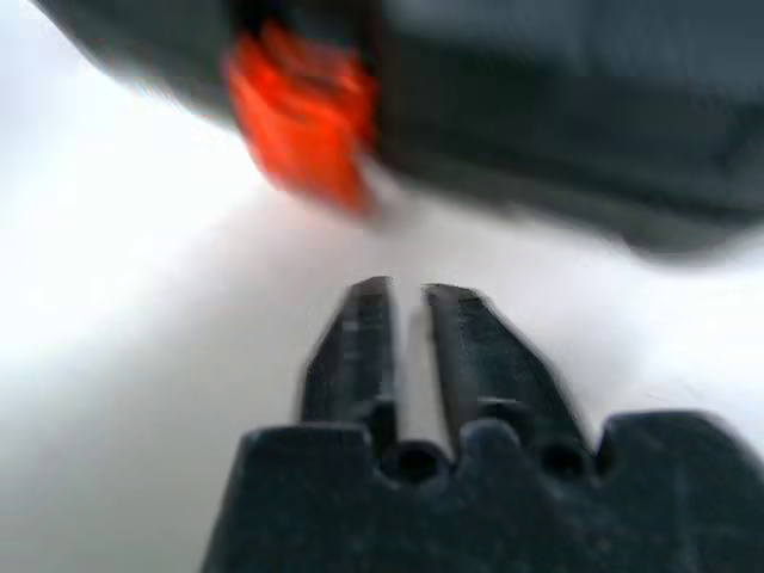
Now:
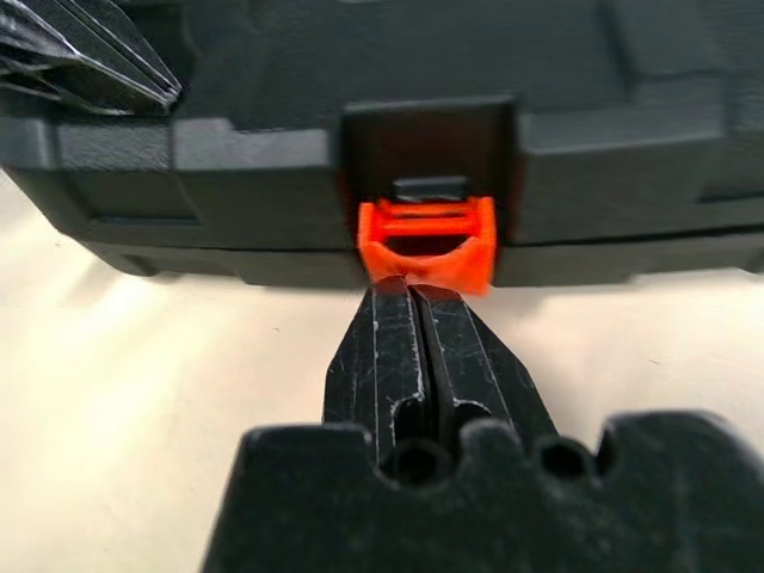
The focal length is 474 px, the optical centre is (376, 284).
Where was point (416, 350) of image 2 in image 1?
on the gripper
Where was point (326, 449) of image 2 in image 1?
on the gripper
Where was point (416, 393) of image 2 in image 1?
on the gripper
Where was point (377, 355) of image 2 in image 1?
on the gripper
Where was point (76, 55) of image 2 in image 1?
out of view
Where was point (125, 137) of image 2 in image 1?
out of view
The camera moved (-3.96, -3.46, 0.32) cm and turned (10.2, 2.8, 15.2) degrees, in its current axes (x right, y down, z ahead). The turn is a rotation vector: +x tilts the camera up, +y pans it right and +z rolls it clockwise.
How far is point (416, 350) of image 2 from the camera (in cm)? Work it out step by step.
Same point in image 1: it moves with the camera, so can't triangulate
Depth ~ 7.4 cm
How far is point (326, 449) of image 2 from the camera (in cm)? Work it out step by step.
Same point in image 1: it moves with the camera, so can't triangulate
Depth ~ 5.6 cm
